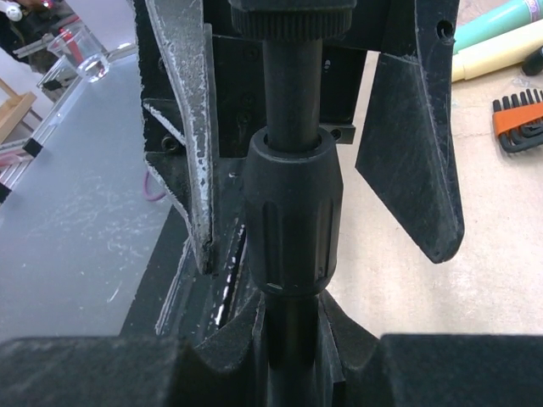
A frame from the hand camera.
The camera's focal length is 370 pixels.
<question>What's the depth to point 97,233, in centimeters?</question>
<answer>49.7 centimeters</answer>
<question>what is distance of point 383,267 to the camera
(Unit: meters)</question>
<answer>0.304 meters</answer>
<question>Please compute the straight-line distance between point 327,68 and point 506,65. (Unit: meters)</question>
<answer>0.308 meters</answer>
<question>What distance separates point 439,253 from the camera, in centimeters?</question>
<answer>10.7 centimeters</answer>
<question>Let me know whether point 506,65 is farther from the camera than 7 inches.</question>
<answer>yes</answer>
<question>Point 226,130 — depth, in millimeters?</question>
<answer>161 millimeters</answer>
